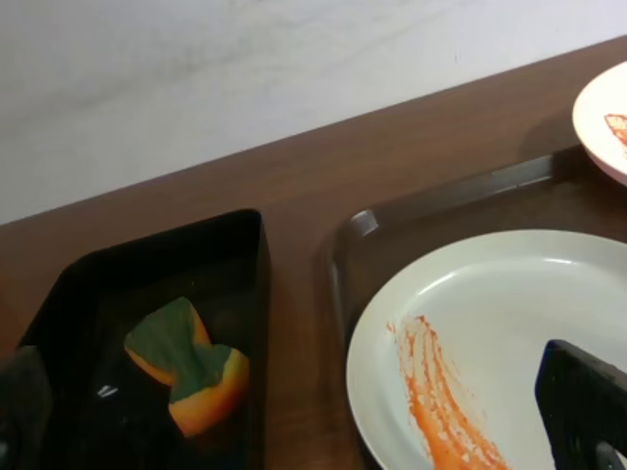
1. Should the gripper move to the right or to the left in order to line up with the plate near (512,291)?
right
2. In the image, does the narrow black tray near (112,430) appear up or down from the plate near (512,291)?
down
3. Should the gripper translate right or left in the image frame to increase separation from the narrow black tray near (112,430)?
right
